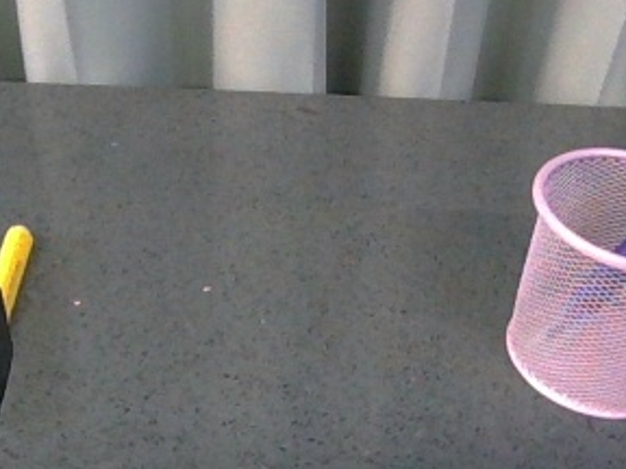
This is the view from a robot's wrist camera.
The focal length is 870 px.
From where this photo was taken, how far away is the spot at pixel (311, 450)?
Somewhere near 39.9 cm.
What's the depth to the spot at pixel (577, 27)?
Approximately 64.1 cm.
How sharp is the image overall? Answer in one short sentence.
The image is slightly soft and grainy, but the main objects are still clear.
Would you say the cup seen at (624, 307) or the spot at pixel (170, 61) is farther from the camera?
The spot at pixel (170, 61), by depth.
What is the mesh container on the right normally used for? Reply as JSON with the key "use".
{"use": "holding pens and other stationery"}
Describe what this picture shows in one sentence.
A pink mesh holder stands at the right of a dark grey speckled surface, with a yellow object partly visible at the left edge and pale folds like a curtain behind.
